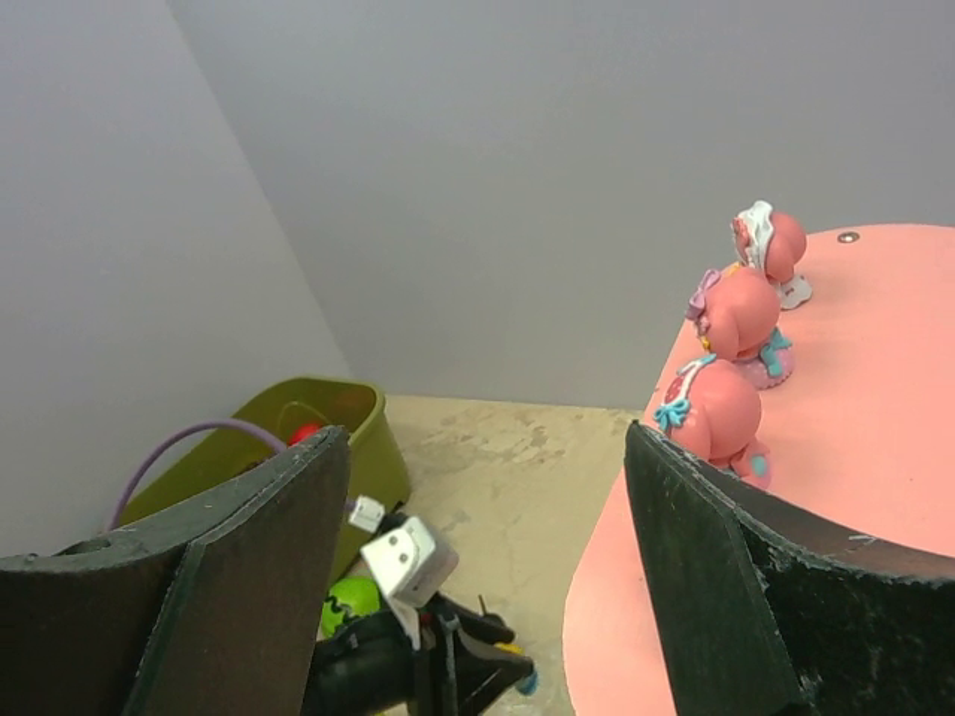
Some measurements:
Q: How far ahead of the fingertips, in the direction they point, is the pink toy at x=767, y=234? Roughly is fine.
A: 18 cm
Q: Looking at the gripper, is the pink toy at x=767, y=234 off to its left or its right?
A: right
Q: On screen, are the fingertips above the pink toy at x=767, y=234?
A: no
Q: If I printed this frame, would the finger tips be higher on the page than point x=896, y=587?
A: yes
